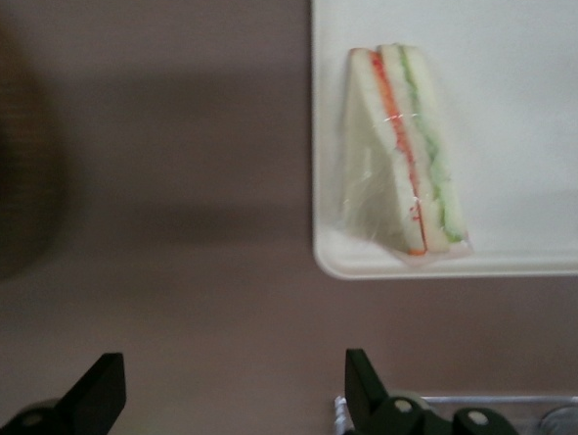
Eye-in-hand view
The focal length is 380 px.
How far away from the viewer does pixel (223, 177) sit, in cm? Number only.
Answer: 31.4
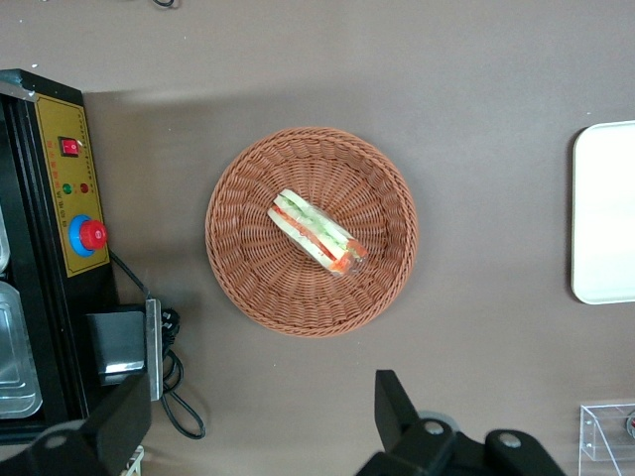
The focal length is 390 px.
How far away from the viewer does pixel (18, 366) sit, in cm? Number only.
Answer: 48.7
